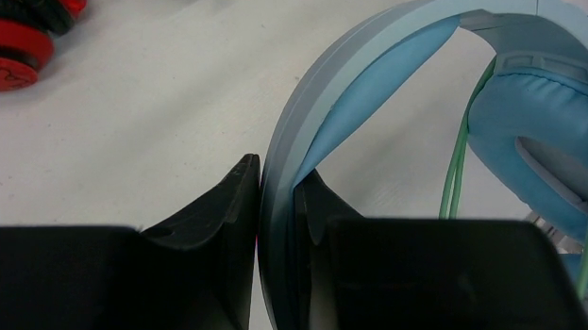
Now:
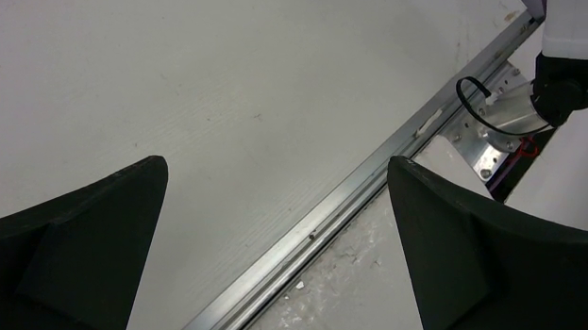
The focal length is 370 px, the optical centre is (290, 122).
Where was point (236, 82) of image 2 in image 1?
hidden
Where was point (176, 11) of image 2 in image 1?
[240, 120]
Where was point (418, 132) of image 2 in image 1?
hidden
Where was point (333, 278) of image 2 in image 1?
out of view
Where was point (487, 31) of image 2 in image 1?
out of view
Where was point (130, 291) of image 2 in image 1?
on the gripper
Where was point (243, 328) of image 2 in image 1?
out of view
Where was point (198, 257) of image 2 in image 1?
out of view
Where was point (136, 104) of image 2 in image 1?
hidden
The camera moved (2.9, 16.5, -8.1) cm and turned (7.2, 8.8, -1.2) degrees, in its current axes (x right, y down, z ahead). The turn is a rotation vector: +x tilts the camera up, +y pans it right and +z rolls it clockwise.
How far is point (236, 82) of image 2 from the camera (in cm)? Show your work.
Same point in image 1: hidden, so can't triangulate
Estimated depth ≈ 41.4 cm
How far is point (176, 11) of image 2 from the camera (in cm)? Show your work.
Same point in image 1: (240, 120)
Lens distortion: small
Without the rotation = (240, 120) rotated by (-7.2, -8.8, 1.2) degrees = (179, 166)
Shift in y = 166 − 11 = 155 px
Pixels from centre = 166 − 122 = 44 px
Depth = (focal length × move down − pixels from centre × move ahead) / shift = (370 × 16.5 − 44 × (-8.1)) / 155 = (6105 − (-356.4)) / 155 = 6461.4 / 155 = 41.7 cm
